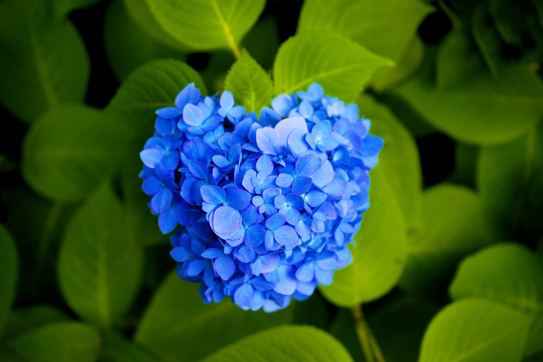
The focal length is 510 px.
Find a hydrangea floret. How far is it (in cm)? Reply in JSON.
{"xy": [260, 192], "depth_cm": 29.9}
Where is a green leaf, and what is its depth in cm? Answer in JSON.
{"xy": [99, 260], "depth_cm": 48.8}
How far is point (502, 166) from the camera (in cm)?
55.0
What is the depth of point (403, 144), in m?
0.50
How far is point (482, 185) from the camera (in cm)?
54.8
